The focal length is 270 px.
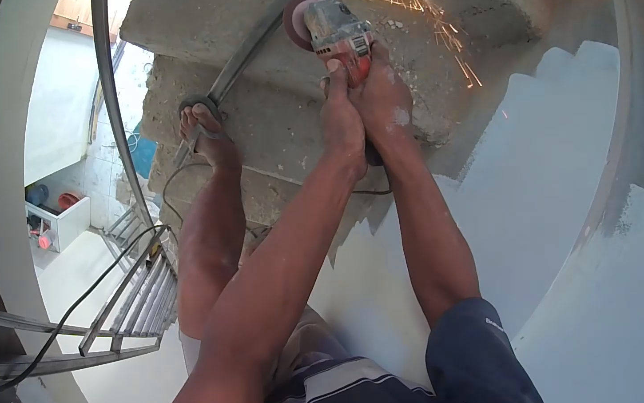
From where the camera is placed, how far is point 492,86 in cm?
42.7

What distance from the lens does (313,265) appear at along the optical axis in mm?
279

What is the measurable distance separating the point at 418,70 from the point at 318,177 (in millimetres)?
371

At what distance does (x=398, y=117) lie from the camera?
11.62 inches

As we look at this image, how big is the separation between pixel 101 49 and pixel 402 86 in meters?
0.507

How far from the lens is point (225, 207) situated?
0.450m

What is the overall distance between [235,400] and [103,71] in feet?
1.903

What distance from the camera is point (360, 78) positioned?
0.308 m

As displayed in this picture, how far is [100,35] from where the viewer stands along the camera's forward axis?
28.8 cm

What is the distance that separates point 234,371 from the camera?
19.9cm

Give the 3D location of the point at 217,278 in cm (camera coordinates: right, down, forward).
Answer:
(-12.3, 9.0, 29.6)

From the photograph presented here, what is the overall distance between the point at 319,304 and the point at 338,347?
1.224 ft

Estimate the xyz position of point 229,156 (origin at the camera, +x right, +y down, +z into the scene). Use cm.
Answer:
(-21.2, -10.3, 59.5)

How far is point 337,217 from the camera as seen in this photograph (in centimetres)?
29.7

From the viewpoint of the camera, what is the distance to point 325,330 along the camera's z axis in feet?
1.997

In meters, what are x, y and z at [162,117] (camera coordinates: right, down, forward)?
(-0.425, -0.229, 0.619)
